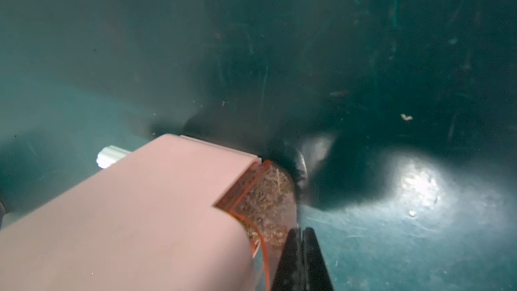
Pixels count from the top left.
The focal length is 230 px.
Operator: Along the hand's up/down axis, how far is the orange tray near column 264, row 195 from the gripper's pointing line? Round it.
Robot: 2 centimeters up
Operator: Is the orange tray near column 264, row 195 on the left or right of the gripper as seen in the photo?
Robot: left
